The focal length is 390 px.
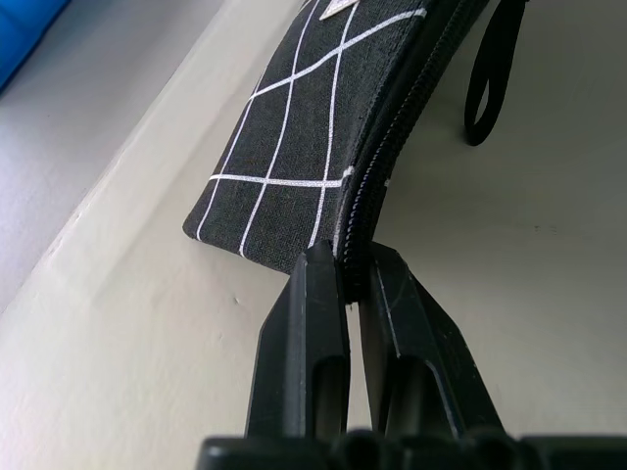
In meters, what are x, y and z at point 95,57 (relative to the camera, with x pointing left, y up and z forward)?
(0.161, 0.133, 0.282)

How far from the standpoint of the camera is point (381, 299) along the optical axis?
72 mm

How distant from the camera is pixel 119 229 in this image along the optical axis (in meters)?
0.202

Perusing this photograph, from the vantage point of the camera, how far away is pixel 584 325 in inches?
4.71

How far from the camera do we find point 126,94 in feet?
0.818

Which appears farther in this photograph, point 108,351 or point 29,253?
point 29,253

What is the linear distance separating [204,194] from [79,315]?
0.279 feet

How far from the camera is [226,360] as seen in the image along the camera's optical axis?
0.498 feet

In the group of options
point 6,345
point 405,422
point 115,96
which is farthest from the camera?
point 115,96

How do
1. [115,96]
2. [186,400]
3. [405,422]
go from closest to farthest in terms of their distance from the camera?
[405,422], [186,400], [115,96]

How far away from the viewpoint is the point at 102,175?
0.736ft

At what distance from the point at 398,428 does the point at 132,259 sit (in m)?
0.162

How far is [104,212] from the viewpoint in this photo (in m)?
0.210

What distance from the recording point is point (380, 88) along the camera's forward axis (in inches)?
3.22

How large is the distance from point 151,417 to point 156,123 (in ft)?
0.527

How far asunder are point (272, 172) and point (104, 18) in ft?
0.835

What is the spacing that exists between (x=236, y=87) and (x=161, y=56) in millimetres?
78

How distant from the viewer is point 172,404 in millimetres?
152

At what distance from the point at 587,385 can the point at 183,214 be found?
0.572 feet

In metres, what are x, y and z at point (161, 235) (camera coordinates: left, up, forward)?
(0.075, 0.000, 0.190)

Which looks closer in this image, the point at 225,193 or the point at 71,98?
the point at 225,193

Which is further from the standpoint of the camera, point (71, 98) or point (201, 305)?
point (71, 98)

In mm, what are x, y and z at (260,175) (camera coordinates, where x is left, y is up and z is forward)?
(22, 25, 162)
